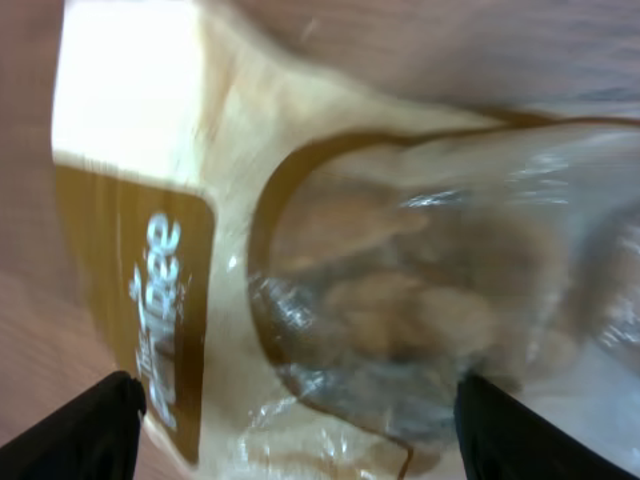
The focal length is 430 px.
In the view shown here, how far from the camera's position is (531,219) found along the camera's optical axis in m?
0.121

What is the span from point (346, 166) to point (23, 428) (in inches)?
8.02

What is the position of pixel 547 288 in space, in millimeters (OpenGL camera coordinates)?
(63, -14, -122)

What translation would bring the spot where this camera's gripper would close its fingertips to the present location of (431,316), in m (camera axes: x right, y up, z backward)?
(0.036, 0.011, -0.036)

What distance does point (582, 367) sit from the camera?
0.406 feet

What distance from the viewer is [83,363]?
0.606 ft

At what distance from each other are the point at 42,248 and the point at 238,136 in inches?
4.26

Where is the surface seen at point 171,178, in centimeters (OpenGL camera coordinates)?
(-5.2, 2.2, -15.1)

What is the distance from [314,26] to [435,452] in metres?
0.139

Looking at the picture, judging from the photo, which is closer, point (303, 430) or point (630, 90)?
point (630, 90)

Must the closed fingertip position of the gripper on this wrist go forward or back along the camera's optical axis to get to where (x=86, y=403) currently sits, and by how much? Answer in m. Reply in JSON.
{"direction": "back", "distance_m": 0.020}

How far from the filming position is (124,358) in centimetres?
17.4

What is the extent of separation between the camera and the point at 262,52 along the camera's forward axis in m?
0.137

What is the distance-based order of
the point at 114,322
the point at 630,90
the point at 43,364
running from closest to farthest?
the point at 630,90
the point at 114,322
the point at 43,364

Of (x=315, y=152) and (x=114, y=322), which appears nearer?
(x=315, y=152)

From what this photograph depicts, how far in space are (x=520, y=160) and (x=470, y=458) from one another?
0.077 meters

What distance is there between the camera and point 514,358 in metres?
0.128

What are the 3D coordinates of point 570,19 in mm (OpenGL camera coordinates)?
(64, 57, -111)

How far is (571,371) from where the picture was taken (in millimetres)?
125

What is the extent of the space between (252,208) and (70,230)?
8.6 centimetres

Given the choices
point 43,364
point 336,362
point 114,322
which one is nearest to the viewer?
point 336,362

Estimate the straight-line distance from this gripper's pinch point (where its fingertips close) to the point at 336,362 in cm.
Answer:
4.9

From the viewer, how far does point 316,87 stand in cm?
13.3

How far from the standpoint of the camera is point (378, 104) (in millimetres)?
129

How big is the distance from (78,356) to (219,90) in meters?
0.131

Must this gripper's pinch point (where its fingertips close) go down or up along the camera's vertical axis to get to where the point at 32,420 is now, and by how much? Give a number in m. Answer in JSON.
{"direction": "down", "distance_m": 0.052}

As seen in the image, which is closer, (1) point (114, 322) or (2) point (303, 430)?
(2) point (303, 430)
